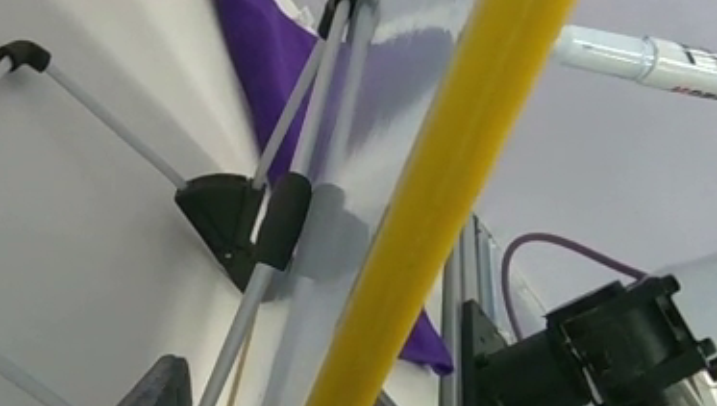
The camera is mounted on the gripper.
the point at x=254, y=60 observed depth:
21.7 inches
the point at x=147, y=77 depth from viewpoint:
17.4 inches
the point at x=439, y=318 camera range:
25.6 inches
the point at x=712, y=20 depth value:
31.6 inches
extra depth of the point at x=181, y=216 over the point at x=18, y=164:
3.3 inches
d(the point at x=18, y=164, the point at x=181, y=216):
3.9 inches
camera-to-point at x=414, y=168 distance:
3.0 inches
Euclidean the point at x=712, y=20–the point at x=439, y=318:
15.4 inches
